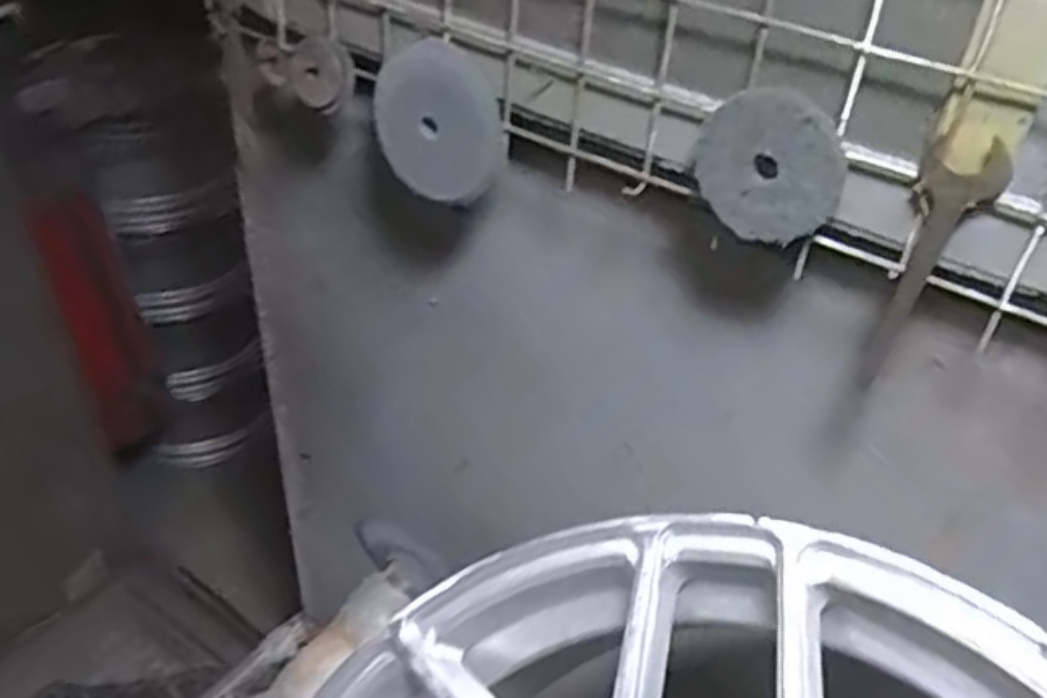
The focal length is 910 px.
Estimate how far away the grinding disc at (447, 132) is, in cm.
63.5
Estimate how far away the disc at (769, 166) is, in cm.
50.9
